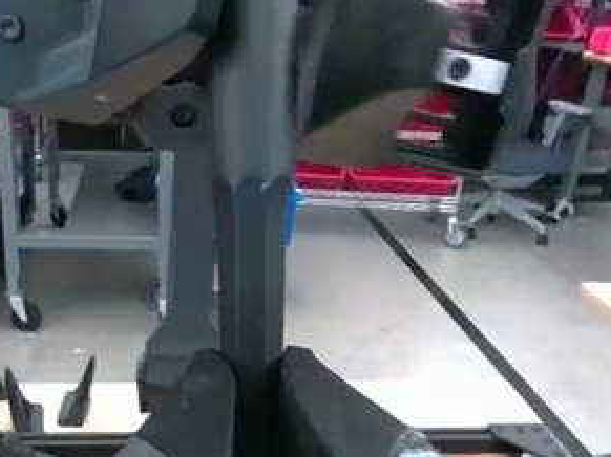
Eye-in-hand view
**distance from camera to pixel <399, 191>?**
3.86m, roughly.

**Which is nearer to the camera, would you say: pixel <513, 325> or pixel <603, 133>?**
Pixel <513, 325>, it seems.

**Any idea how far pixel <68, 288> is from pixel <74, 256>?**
0.33m

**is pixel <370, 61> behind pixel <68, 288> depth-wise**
no

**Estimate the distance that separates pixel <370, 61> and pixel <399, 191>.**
Straight line: 3.78m.

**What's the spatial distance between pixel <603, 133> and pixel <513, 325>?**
I'd say 1.65m.

